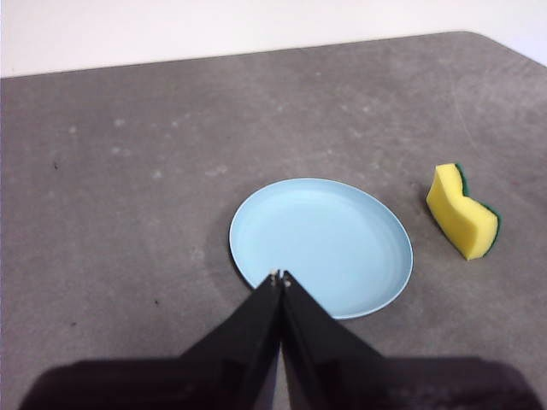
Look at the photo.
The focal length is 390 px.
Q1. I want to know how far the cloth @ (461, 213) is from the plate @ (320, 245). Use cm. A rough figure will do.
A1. Approximately 16 cm.

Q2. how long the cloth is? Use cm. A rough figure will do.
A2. Approximately 10 cm.

